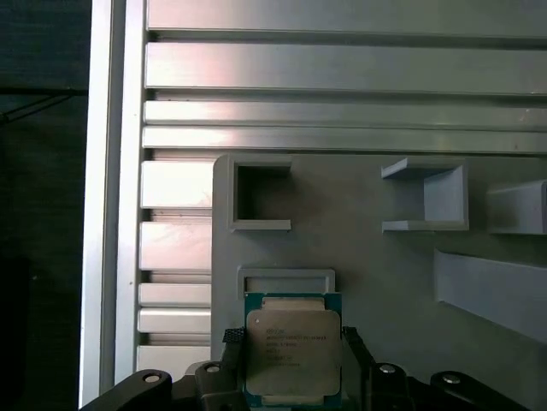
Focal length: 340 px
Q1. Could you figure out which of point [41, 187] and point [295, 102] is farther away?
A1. Point [41, 187]

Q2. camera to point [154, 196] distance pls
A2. 0.221 m

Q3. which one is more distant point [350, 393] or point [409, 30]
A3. Point [409, 30]

